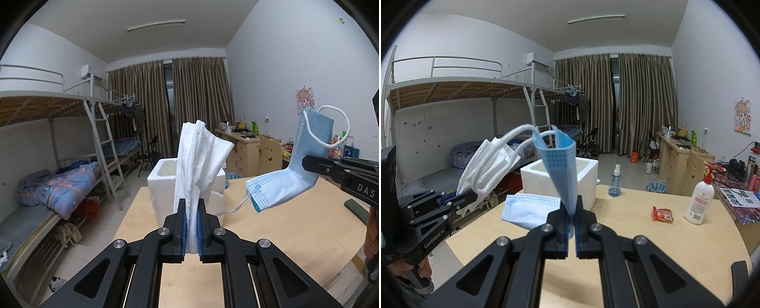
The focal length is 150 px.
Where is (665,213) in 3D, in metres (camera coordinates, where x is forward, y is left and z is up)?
(0.369, -0.302, -0.168)

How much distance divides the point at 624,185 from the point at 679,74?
281.8 cm

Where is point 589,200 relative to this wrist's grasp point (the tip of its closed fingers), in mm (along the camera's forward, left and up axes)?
(304, -55, -83)

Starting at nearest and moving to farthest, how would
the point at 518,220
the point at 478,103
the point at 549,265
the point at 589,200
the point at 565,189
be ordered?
the point at 565,189
the point at 518,220
the point at 549,265
the point at 589,200
the point at 478,103

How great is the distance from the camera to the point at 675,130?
2.73m

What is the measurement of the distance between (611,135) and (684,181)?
2786 millimetres

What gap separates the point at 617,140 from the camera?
12.271ft

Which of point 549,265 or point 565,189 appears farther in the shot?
point 549,265

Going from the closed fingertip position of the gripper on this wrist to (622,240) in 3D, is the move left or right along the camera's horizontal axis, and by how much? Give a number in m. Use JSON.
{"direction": "right", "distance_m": 0.028}

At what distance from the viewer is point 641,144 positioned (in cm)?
321.1

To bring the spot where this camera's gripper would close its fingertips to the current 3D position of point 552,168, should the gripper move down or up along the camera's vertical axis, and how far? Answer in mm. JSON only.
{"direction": "up", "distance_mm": 33}

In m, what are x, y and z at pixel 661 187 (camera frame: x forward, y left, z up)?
(1.509, -1.107, -0.316)

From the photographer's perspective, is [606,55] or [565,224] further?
[606,55]

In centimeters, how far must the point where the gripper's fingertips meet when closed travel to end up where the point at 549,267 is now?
23.5

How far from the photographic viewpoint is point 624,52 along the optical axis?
275.8cm

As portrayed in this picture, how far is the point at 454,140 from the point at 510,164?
223.8 centimetres

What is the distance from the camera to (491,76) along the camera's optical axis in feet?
6.76

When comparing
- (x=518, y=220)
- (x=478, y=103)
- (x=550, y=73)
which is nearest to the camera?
(x=518, y=220)

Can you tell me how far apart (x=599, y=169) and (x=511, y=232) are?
2.50 metres

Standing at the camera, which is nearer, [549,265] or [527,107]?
[549,265]

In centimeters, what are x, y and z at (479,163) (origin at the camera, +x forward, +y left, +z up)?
(16.9, 12.3, -0.3)

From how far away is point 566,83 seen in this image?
334.9 cm

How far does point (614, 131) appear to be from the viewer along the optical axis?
3.71m

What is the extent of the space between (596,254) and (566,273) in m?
0.25

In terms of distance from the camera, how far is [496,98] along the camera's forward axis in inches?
88.94

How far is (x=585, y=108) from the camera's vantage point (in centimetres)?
344.6

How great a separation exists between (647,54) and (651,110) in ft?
4.99
